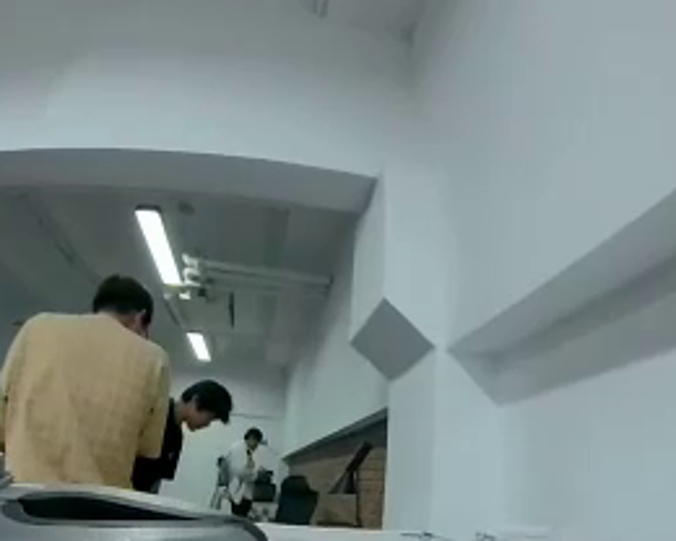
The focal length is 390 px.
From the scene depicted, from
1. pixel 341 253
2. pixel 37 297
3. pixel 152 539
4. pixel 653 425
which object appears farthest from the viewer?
pixel 37 297

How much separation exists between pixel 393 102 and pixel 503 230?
40.94 inches

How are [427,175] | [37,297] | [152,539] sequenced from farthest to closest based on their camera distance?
[37,297], [427,175], [152,539]

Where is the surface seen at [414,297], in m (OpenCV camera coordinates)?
(0.228, 0.076, 1.180)

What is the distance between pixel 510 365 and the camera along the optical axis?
1038 mm

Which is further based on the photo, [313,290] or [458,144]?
[313,290]

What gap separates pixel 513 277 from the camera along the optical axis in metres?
0.858

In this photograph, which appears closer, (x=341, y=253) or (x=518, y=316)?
(x=518, y=316)

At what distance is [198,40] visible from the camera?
173.3 centimetres

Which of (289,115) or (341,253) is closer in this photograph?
(289,115)

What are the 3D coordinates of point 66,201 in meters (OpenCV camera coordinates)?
(-2.504, -0.792, 3.361)

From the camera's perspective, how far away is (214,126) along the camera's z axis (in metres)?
1.475

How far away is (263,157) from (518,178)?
0.871 m

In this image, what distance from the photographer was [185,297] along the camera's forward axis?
13.376ft

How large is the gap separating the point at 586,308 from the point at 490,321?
0.718 feet

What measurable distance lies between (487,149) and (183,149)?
99.1 cm

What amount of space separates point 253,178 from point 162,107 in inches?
18.08

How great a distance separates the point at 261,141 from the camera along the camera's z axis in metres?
1.477

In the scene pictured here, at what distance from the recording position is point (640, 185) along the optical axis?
558 mm

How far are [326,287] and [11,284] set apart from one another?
4.273m

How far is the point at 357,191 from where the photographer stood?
61.80 inches

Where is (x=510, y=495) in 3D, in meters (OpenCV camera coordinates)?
(0.468, 0.551, 0.865)

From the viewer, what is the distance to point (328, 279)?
368.7cm
